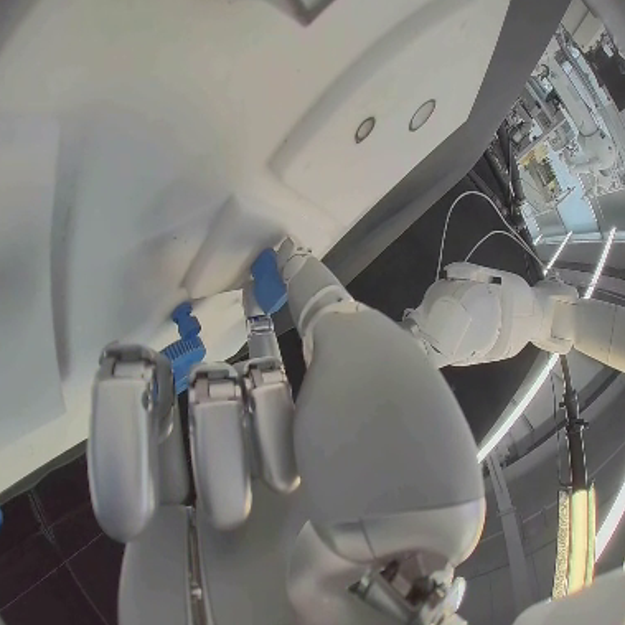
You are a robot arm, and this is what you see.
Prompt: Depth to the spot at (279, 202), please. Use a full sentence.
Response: The estimated depth of the spot at (279, 202) from the camera is 113 mm.

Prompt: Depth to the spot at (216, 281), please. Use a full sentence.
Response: The estimated depth of the spot at (216, 281) from the camera is 120 mm.

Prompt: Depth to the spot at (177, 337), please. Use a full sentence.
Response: The estimated depth of the spot at (177, 337) from the camera is 149 mm.

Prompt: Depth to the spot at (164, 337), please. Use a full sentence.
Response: The estimated depth of the spot at (164, 337) from the camera is 133 mm.

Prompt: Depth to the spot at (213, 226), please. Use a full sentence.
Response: The estimated depth of the spot at (213, 226) from the camera is 94 mm.

